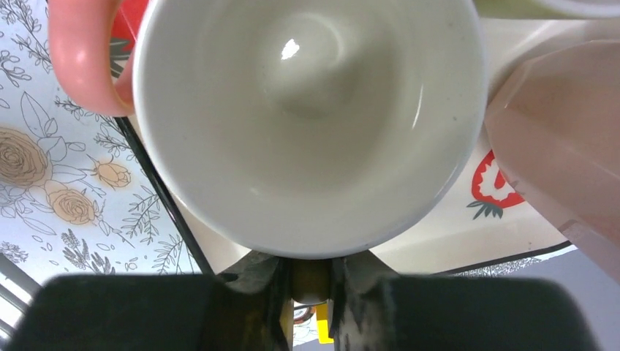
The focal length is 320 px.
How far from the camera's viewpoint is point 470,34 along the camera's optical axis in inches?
2.94

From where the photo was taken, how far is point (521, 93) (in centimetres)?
14.5

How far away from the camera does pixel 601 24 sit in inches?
6.13

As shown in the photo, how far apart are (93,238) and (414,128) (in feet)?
0.729

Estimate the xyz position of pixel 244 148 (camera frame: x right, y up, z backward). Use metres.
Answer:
(-0.023, 0.010, -0.106)

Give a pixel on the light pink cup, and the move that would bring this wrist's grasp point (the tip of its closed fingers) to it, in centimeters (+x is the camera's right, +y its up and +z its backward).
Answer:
(563,161), offset (9.0, 2.5, 3.7)

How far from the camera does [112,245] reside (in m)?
0.217

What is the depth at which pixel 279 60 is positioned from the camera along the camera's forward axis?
0.448 feet

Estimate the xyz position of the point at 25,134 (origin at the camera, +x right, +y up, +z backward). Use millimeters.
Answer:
(-165, 26, -179)

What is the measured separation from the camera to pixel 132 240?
215 mm

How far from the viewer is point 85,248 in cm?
21.7

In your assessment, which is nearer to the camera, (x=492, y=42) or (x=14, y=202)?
(x=492, y=42)

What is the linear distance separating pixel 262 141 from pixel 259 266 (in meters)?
0.049

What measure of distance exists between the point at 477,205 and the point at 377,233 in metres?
0.151

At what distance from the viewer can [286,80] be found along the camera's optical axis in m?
0.140

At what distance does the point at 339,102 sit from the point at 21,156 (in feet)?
0.625

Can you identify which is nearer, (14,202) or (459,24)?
(459,24)

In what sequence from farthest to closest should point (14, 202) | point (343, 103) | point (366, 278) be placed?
point (14, 202) → point (343, 103) → point (366, 278)
